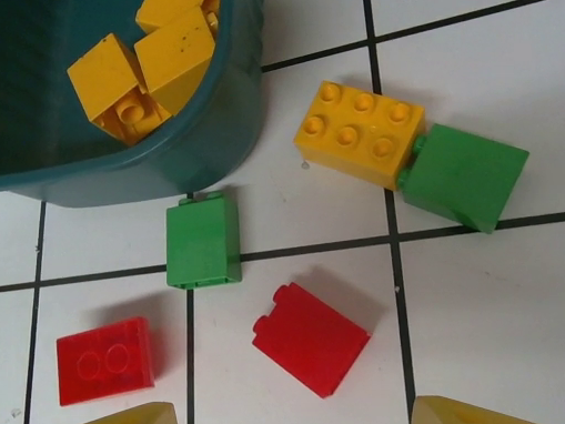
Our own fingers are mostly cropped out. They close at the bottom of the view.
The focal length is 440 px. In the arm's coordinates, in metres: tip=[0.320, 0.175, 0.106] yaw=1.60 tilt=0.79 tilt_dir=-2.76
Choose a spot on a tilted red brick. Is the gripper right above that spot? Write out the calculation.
Tilted red brick: pixel (311, 336)
Where the gripper would land: (366, 402)
Error right in the picture ≈ -0.018 m
Error up in the picture ≈ 0.026 m
Picture right, in the arm's axes = (cos(yaw), sin(yaw)) = (cos(1.60), sin(1.60)) = (-0.029, 1.000)
Picture up, in the arm's axes = (-sin(yaw), cos(yaw)) = (-1.000, -0.029)
Move = error right × picture right + error up × picture up = -0.018 × (-0.029, 1.000) + 0.026 × (-1.000, -0.029) = (-0.025, -0.019) m
Target = tip + move = (0.320, 0.175) + (-0.025, -0.019) = (0.295, 0.156) m
Distance to move = √((-0.025)² + (-0.019)²) = 0.031 m
Lined up (within 0.02 m)? 0.031 ≥ 0.02, so no
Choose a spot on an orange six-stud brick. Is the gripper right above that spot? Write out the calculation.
Orange six-stud brick: pixel (362, 132)
Where the gripper would land: (366, 402)
Error right in the picture ≈ 0.009 m
Error up in the picture ≈ 0.109 m
Picture right, in the arm's axes = (cos(yaw), sin(yaw)) = (cos(1.60), sin(1.60)) = (-0.029, 1.000)
Picture up, in the arm's axes = (-sin(yaw), cos(yaw)) = (-1.000, -0.029)
Move = error right × picture right + error up × picture up = 0.009 × (-0.029, 1.000) + 0.109 × (-1.000, -0.029) = (-0.109, 0.006) m
Target = tip + move = (0.320, 0.175) + (-0.109, 0.006) = (0.211, 0.181) m
Distance to move = √((-0.109)² + 0.006²) = 0.109 m
Lined up (within 0.02 m)? 0.109 ≥ 0.02, so no
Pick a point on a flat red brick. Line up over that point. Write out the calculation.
Flat red brick: pixel (106, 360)
Where the gripper would land: (366, 402)
Error right in the picture ≈ -0.114 m
Error up in the picture ≈ 0.018 m
Picture right, in the arm's axes = (cos(yaw), sin(yaw)) = (cos(1.60), sin(1.60)) = (-0.029, 1.000)
Picture up, in the arm's axes = (-sin(yaw), cos(yaw)) = (-1.000, -0.029)
Move = error right × picture right + error up × picture up = -0.114 × (-0.029, 1.000) + 0.018 × (-1.000, -0.029) = (-0.015, -0.115) m
Target = tip + move = (0.320, 0.175) + (-0.015, -0.115) = (0.305, 0.060) m
Distance to move = √((-0.015)² + (-0.115)²) = 0.116 m
Already lined up (within 0.02 m)? 0.116 ≥ 0.02, so no
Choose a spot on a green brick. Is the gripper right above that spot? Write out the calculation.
Green brick: pixel (203, 243)
Where the gripper would land: (366, 402)
Error right in the picture ≈ -0.067 m
Error up in the picture ≈ 0.070 m
Picture right, in the arm's axes = (cos(yaw), sin(yaw)) = (cos(1.60), sin(1.60)) = (-0.029, 1.000)
Picture up, in the arm's axes = (-sin(yaw), cos(yaw)) = (-1.000, -0.029)
Move = error right × picture right + error up × picture up = -0.067 × (-0.029, 1.000) + 0.070 × (-1.000, -0.029) = (-0.068, -0.069) m
Target = tip + move = (0.320, 0.175) + (-0.068, -0.069) = (0.252, 0.106) m
Distance to move = √((-0.068)² + (-0.069)²) = 0.097 m
Lined up (within 0.02 m)? 0.097 ≥ 0.02, so no
